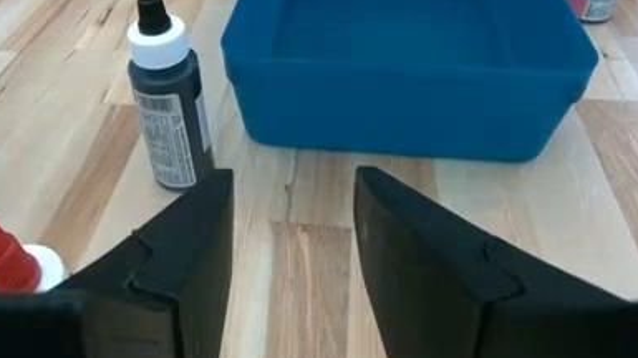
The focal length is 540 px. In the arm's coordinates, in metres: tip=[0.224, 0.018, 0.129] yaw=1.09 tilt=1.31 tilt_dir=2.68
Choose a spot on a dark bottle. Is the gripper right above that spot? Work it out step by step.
Dark bottle: pixel (163, 68)
Where the gripper would land: below the picture
Gap right in the picture ≈ -0.054 m
Gap up in the picture ≈ 0.136 m
Picture right, in the arm's axes = (cos(yaw), sin(yaw)) = (cos(1.09), sin(1.09)) = (0.462, 0.887)
Picture up, in the arm's axes = (-sin(yaw), cos(yaw)) = (-0.887, 0.462)
Move = gap right · picture right + gap up · picture up = -0.054 · (0.462, 0.887) + 0.136 · (-0.887, 0.462) = (-0.146, 0.015) m
Target = tip + move = (0.224, 0.018) + (-0.146, 0.015) = (0.078, 0.033) m
Length of the move = √((-0.146)² + 0.015²) = 0.147 m
Lined up (within 0.02 m)? 0.147 ≥ 0.02, so no
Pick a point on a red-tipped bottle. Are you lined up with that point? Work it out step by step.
Red-tipped bottle: pixel (19, 269)
Where the gripper would land: below the picture
Gap right in the picture ≈ -0.073 m
Gap up in the picture ≈ 0.009 m
Picture right, in the arm's axes = (cos(yaw), sin(yaw)) = (cos(1.09), sin(1.09)) = (0.462, 0.887)
Picture up, in the arm's axes = (-sin(yaw), cos(yaw)) = (-0.887, 0.462)
Move = gap right · picture right + gap up · picture up = -0.073 · (0.462, 0.887) + 0.009 · (-0.887, 0.462) = (-0.042, -0.061) m
Target = tip + move = (0.224, 0.018) + (-0.042, -0.061) = (0.182, -0.043) m
Length of the move = √((-0.042)² + (-0.061)²) = 0.074 m
Lined up (within 0.02 m)? 0.074 ≥ 0.02, so no
